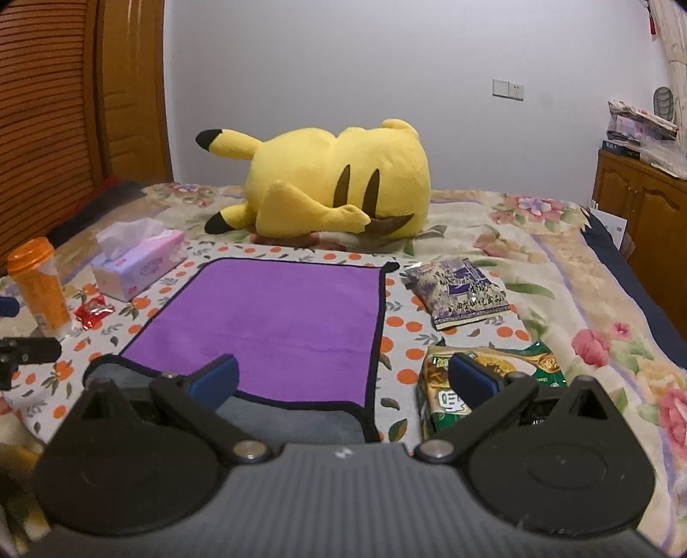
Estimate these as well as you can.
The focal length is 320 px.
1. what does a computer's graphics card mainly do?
it mainly handles drawing images and video for the display.
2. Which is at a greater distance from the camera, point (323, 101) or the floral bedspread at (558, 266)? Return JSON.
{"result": "point (323, 101)"}
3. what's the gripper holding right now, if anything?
nothing, it looks empty
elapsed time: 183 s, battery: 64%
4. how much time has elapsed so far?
183 s have elapsed so far.
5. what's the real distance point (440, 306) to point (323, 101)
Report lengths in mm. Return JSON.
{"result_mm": 1483}
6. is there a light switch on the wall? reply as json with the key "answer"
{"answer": "yes"}
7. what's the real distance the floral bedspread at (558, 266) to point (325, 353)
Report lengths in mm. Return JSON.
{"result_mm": 506}
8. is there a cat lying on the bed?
no, no cat
